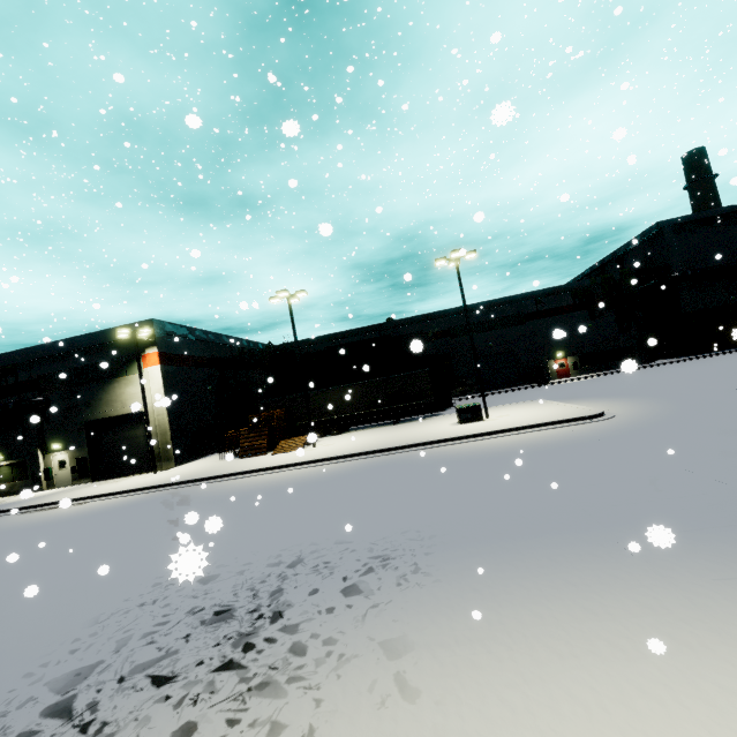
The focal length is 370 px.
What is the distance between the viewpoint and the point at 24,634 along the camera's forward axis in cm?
666

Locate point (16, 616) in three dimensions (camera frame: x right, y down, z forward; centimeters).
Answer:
(-715, 505, 749)

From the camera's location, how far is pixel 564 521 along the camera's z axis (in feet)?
23.5

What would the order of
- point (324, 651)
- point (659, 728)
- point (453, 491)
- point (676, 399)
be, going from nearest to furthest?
point (659, 728), point (324, 651), point (453, 491), point (676, 399)

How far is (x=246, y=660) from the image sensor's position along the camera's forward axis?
488cm

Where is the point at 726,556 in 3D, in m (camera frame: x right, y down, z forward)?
(5.03, 2.65, 5.20)

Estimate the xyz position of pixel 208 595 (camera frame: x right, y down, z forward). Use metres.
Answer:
(-2.98, 4.23, 6.86)

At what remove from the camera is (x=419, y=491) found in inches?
426

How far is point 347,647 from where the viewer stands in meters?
4.75

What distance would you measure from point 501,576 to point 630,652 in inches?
78.0

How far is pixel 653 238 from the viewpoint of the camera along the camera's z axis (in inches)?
1760

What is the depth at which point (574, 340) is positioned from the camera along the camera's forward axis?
43.4 m

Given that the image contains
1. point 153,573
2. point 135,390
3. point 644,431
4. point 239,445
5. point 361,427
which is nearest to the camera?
point 153,573

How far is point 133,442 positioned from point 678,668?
31.6 meters

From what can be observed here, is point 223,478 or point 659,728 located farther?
point 223,478

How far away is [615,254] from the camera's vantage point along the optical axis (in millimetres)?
51460

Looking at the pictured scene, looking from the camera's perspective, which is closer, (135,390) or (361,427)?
(135,390)

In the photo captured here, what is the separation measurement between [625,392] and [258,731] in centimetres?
2682

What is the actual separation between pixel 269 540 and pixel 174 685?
4500mm

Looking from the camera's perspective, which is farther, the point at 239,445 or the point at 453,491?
the point at 239,445

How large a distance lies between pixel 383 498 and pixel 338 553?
3.30 metres

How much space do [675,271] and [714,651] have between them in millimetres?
51250

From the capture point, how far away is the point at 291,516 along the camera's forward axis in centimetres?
1079
